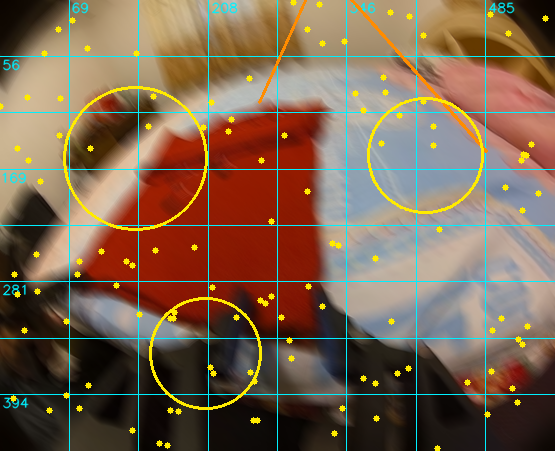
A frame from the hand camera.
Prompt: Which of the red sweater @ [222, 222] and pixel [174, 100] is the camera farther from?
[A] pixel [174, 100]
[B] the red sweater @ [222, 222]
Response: A

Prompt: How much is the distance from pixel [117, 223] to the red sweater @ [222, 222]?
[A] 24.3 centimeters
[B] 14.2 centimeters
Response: A

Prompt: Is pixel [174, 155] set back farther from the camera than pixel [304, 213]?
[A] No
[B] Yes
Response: B

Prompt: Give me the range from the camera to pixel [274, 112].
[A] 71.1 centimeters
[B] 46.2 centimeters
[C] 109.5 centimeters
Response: B

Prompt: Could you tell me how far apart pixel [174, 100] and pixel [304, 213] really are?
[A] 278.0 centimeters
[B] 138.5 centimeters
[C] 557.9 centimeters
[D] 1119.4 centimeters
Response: A

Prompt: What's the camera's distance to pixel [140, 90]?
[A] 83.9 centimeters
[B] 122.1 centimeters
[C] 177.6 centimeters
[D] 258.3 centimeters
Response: C

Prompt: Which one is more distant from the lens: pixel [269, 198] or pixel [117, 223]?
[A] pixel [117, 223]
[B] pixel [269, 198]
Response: A

